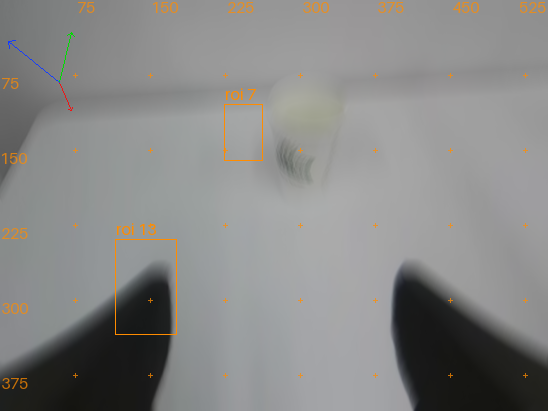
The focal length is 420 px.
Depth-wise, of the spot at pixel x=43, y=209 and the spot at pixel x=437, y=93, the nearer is the spot at pixel x=43, y=209.
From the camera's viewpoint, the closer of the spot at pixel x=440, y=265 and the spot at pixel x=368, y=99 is the spot at pixel x=440, y=265.
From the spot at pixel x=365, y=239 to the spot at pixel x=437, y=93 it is 32 centimeters.
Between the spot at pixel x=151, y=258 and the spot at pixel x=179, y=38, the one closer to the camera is the spot at pixel x=151, y=258.
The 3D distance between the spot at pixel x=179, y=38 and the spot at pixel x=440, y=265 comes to 46 centimeters.
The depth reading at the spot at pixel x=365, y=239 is 46 centimeters.
